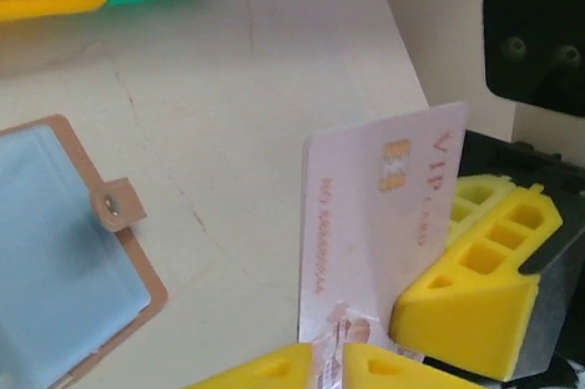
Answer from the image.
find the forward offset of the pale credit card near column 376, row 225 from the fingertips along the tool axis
1 inch forward.

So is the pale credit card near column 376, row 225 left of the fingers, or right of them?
For the pale credit card near column 376, row 225, it's right.

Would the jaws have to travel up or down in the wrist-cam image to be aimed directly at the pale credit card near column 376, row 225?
Up.

